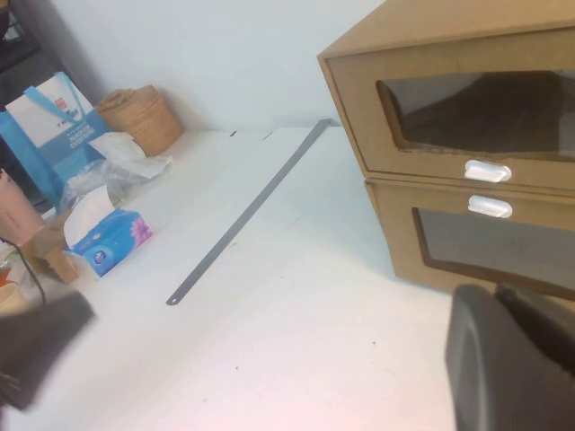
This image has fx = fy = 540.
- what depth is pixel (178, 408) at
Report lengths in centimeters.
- 63.9 centimeters
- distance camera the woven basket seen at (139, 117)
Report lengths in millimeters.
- 1512 millimeters
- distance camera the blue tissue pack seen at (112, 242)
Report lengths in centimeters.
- 103.3 centimeters
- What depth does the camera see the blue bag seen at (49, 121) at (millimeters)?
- 1350 millimeters
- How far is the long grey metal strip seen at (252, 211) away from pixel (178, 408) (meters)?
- 0.422 meters
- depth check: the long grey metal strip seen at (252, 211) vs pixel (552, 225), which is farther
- the long grey metal strip seen at (252, 211)
